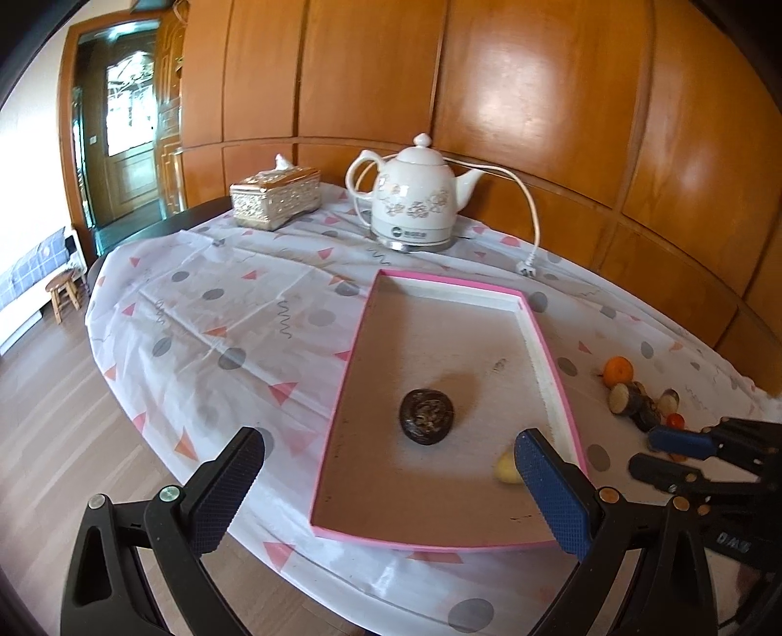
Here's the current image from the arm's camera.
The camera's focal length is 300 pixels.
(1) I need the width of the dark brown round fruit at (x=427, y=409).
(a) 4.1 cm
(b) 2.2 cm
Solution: a
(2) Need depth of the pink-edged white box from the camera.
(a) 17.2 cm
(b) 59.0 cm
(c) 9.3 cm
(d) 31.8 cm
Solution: d
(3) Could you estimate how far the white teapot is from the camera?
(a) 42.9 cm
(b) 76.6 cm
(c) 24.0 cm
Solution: a
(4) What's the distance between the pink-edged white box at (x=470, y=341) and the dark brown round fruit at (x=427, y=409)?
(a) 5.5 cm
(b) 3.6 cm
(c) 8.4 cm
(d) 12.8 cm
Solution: d
